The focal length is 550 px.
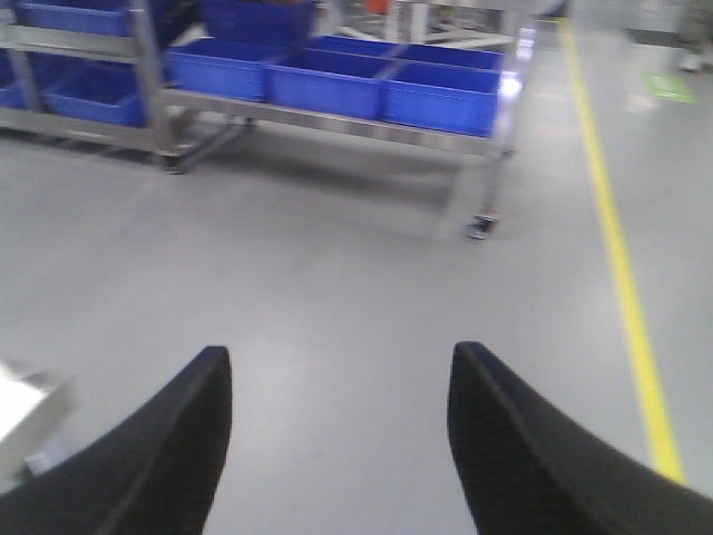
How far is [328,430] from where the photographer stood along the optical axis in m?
1.351

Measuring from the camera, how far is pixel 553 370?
5.113 feet

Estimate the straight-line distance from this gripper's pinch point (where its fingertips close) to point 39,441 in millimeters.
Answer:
460

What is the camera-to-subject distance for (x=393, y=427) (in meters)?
1.369

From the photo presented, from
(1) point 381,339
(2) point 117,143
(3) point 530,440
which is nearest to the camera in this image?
(3) point 530,440

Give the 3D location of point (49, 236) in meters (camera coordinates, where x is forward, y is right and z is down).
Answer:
(2.062, -1.090, -0.023)

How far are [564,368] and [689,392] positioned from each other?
12.79 inches

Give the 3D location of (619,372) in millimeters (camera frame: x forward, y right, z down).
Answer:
(1564, 780, 366)

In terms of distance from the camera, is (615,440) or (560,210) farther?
(560,210)

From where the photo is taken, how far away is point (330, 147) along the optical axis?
2.917m

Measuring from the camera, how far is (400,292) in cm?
185.1

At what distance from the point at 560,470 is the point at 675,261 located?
2354 millimetres

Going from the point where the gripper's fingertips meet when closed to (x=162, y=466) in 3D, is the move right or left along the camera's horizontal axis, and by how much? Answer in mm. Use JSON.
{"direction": "left", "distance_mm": 24}

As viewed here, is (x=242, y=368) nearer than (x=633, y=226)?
Yes

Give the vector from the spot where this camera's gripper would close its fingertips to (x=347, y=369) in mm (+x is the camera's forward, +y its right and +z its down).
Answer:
(1413, 10, 322)

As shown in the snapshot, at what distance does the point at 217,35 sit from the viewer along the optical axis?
261.6cm

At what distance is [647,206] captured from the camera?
8.076 ft

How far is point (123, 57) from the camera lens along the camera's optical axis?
2.355 metres

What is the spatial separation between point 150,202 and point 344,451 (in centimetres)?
147.0

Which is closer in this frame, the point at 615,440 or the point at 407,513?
the point at 407,513

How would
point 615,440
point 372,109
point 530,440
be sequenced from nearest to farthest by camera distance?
point 530,440
point 615,440
point 372,109

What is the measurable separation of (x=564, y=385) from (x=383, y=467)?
1.907ft

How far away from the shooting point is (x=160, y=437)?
0.079 m

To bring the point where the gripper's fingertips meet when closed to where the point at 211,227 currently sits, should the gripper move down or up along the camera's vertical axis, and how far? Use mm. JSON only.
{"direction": "up", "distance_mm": 89}

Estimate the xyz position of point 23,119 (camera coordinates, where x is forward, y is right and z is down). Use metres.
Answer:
(2.695, -1.548, -0.598)

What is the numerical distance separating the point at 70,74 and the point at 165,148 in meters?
0.710

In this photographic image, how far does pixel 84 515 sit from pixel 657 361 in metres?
1.837
